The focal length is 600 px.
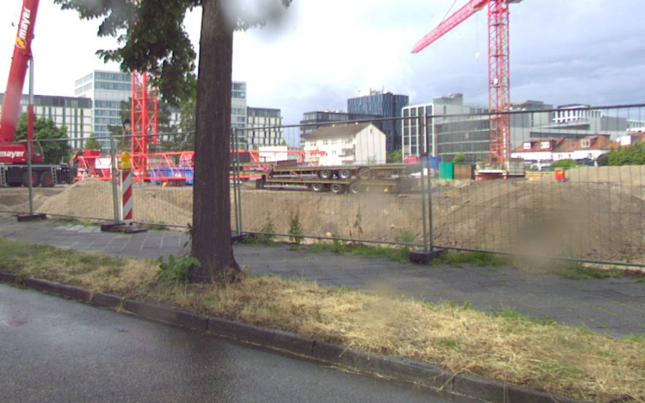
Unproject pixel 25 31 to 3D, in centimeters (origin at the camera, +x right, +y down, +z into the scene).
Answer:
(-2487, -1385, 4635)

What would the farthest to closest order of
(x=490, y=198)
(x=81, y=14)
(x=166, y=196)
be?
(x=166, y=196) > (x=490, y=198) > (x=81, y=14)

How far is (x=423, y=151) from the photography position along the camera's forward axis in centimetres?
865

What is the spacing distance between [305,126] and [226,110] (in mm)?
3271

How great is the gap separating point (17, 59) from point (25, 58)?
2.12 ft

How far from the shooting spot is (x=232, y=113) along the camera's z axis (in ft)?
20.9

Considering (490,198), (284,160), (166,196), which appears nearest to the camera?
(284,160)

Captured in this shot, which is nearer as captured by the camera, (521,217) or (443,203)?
(521,217)

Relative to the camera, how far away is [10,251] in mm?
9199

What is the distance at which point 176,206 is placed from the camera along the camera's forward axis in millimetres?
42401

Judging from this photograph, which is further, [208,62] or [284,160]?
[284,160]

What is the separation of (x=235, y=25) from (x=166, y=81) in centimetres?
336

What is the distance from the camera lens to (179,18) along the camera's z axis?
345 inches

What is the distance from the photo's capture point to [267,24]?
26.7ft

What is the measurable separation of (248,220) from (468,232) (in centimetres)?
1393

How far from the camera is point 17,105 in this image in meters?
46.6

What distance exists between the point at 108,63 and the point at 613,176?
82592 millimetres

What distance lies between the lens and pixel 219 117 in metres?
6.40

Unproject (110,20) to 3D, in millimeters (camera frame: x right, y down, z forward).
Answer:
(-2867, -2383, 7701)

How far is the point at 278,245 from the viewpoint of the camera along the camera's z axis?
10219mm

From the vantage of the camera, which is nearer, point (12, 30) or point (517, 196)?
point (517, 196)

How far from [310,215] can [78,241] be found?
27.2m

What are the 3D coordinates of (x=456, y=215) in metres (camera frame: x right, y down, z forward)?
(6.69, 0.63, 32.75)
